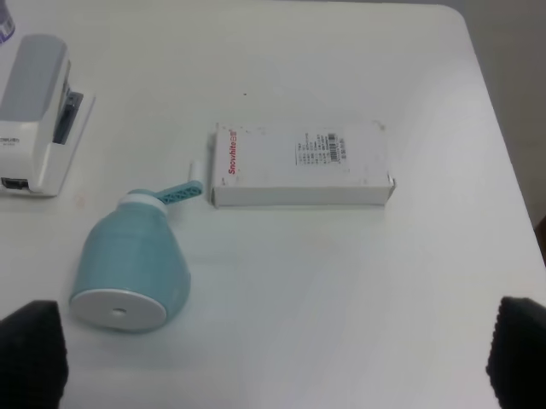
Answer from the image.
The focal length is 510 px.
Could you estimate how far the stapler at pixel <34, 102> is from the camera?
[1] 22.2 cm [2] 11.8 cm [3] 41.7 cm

[3]

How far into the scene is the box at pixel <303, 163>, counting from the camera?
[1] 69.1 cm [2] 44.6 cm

[2]

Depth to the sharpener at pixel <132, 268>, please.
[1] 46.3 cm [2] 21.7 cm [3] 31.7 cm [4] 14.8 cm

[3]

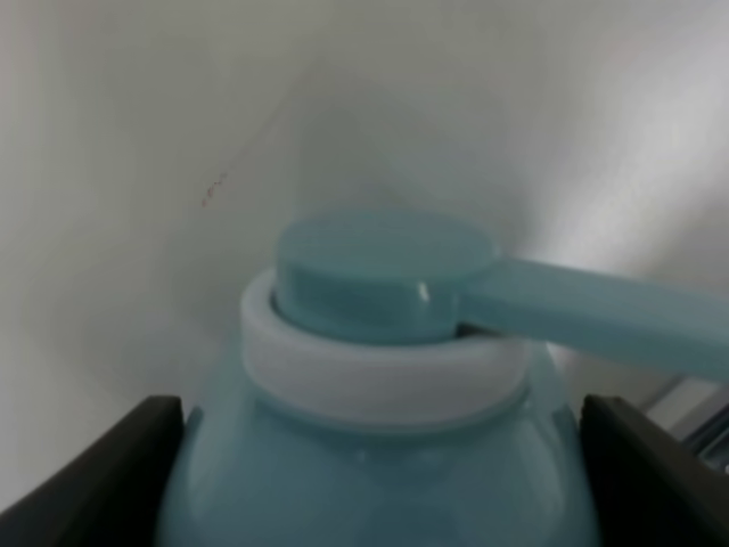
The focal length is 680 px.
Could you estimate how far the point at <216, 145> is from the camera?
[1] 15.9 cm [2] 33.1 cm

[1]

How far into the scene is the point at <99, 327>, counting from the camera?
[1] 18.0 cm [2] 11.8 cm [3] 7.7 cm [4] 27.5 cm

[1]

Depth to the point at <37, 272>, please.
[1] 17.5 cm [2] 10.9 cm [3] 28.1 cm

[1]

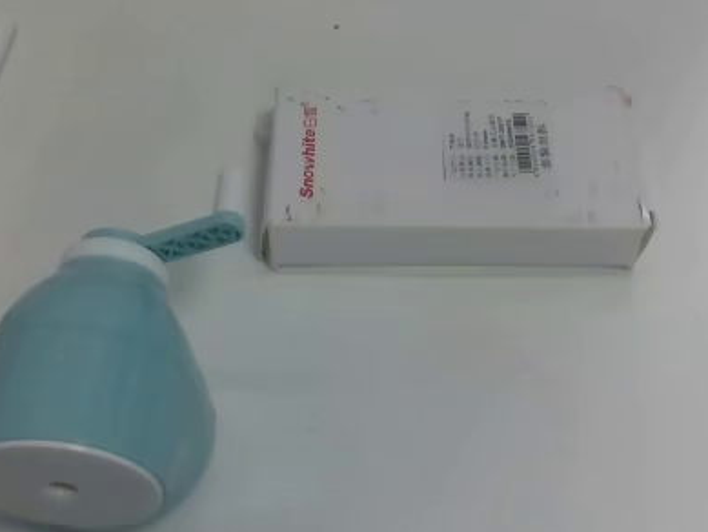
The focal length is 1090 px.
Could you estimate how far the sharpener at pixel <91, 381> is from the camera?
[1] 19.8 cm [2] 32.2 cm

[2]

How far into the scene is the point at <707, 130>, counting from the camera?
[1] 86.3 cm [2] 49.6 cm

[2]

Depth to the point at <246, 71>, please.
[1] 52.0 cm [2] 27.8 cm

[1]

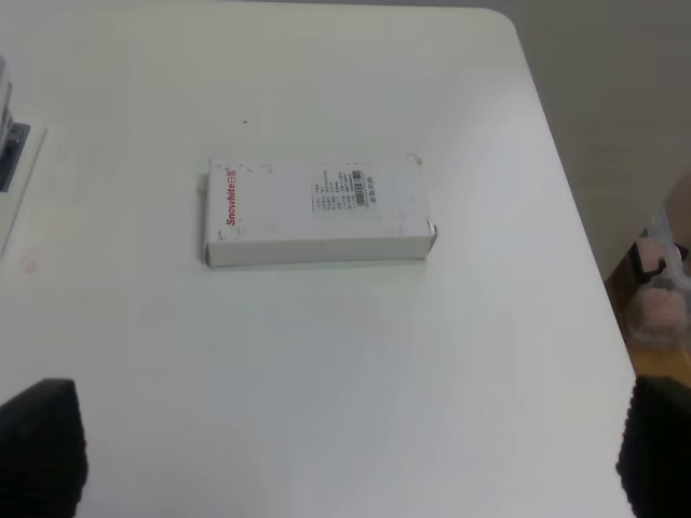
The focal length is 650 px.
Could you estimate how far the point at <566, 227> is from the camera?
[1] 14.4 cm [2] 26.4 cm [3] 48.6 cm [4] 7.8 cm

[3]

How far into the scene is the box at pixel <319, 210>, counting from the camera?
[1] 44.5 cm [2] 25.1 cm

[1]

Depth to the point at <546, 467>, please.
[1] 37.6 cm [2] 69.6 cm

[1]

